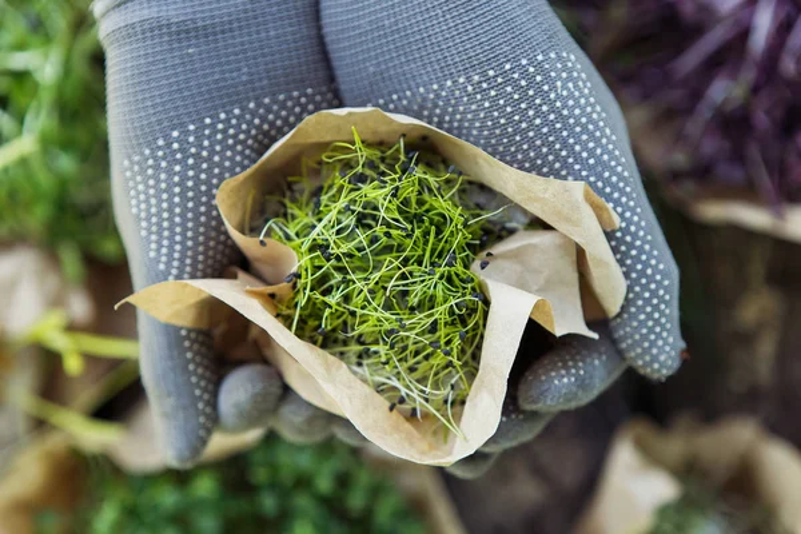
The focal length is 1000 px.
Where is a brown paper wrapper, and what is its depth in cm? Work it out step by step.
Position in the image: (507, 281)
Opposite edges: (127, 301), (624, 281)
Span in the image = √((624 - 127)² + (301 - 281)²) = 497 px
True span ≈ 16.0 cm
Distance = focal length × true span / span in the image = 1000 × 16.0 / 497 = 32.2 cm
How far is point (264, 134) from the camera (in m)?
0.349
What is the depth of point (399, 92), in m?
0.344
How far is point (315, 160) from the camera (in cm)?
34.5
